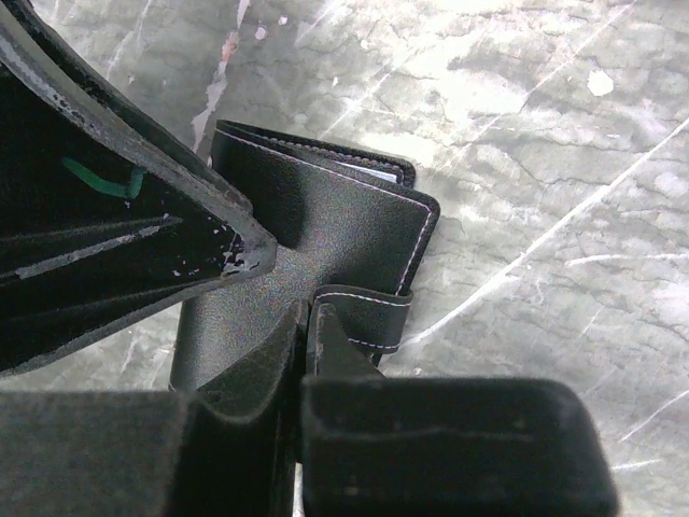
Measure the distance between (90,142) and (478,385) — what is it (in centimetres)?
9.3

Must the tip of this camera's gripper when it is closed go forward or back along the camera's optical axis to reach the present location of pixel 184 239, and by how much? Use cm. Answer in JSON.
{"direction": "back", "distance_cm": 2.9}

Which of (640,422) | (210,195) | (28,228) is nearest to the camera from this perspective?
(28,228)

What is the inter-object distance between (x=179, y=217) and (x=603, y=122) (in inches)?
5.24

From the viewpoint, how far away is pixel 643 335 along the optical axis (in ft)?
0.541

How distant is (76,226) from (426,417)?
9.7cm

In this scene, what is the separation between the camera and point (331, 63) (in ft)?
0.518

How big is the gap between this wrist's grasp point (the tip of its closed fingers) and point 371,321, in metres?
0.021

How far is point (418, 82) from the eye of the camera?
156 mm

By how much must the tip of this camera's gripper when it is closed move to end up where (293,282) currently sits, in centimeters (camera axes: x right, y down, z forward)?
(-0.8, -1.0, 1.3)

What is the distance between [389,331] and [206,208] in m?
0.076

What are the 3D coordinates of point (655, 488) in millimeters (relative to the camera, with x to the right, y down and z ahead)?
(117, 87, 178)

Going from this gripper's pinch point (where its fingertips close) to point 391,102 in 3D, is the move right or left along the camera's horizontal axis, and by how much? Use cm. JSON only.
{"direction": "right", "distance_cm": 2.6}

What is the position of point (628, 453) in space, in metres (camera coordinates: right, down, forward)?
(0.106, 0.073, 0.176)

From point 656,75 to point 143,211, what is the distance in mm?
155

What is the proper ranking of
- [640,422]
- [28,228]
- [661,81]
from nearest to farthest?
[28,228] < [661,81] < [640,422]

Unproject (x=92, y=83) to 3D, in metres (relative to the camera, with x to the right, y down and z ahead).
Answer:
(-0.062, -0.043, 0.112)

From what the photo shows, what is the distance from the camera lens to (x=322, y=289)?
0.160m

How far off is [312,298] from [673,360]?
12.8cm

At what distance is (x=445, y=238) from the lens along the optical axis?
16.7 centimetres

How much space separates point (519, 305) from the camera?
169mm

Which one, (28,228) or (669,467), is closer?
(28,228)

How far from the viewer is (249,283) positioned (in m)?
0.165

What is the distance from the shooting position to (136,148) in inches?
3.74

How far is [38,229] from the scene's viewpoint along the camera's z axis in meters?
0.097

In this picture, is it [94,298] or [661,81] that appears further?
[661,81]

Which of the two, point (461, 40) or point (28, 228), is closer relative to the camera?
point (28, 228)
